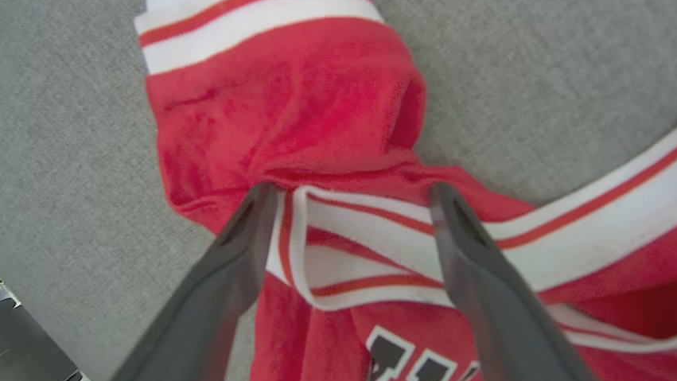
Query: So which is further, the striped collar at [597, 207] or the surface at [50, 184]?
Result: The surface at [50, 184]
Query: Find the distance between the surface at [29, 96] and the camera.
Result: 14.3 centimetres
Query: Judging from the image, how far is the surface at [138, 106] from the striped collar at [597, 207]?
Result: 15.6 centimetres
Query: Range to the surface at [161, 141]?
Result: 11.4 centimetres
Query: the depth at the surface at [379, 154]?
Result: 9.7 centimetres
